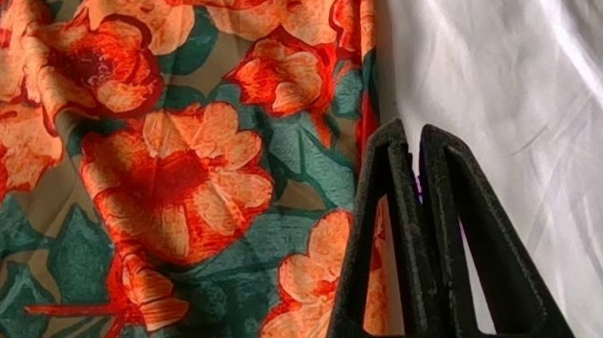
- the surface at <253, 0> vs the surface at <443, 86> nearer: The surface at <443, 86>
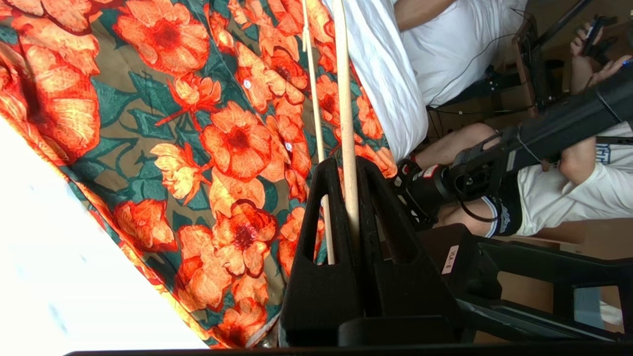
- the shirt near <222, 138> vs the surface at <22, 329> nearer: The surface at <22, 329>
